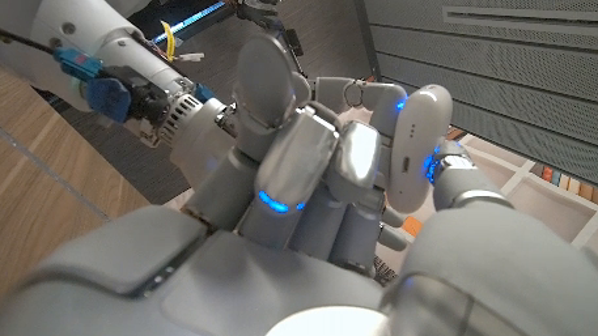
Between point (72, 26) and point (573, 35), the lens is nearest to point (72, 26).
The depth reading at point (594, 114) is 1.080 m.
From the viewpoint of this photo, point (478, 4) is 1.326 m away.
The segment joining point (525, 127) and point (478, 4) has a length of 0.618 m.
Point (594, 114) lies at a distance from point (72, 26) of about 1.615 m.
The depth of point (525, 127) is 1.406 m.
